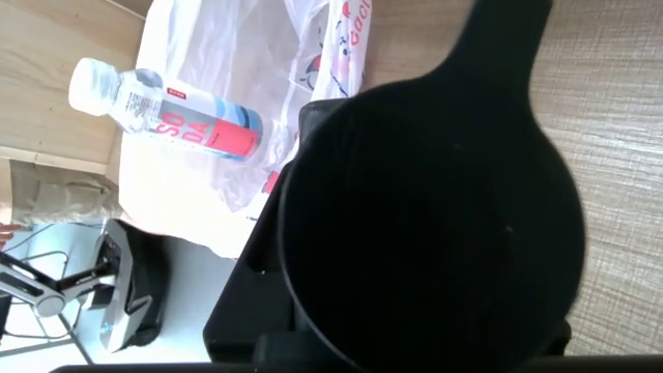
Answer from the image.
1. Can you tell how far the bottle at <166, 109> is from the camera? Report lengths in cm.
27.6
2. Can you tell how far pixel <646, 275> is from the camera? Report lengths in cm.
20.2
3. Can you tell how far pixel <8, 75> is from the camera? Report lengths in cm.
56.2
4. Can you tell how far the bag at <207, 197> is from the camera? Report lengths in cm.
32.2
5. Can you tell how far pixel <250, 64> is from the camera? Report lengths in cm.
43.2
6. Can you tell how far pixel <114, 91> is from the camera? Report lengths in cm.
25.5
